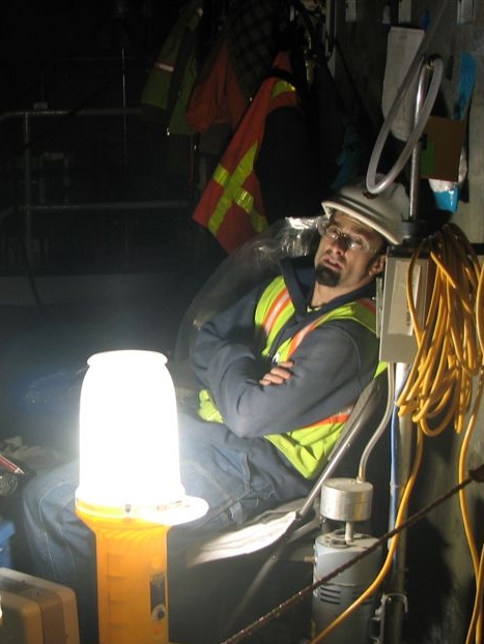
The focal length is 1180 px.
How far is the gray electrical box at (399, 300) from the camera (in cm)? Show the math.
Edge pixels: (408, 256), (396, 364)
Real size ≈ 24.6 cm
Apparent size = √((408 − 396)² + (364 − 256)²) = 109 px
Depth = focal length × real size ÷ apparent size = 1180 × 24.6 ÷ 109 = 266.3 cm
